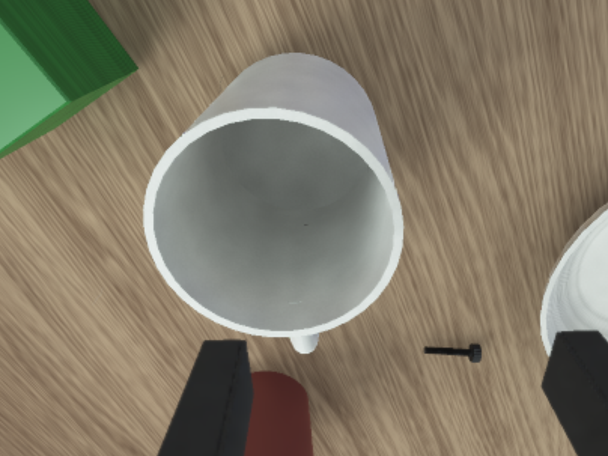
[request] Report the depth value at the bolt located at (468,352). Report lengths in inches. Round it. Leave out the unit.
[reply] 12
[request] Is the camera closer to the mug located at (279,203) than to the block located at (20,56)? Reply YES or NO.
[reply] NO
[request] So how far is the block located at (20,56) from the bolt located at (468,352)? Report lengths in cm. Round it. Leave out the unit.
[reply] 28
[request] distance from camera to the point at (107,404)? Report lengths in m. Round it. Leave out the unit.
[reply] 0.35
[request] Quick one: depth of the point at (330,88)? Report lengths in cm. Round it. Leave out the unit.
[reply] 18
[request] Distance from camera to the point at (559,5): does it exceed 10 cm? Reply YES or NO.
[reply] YES
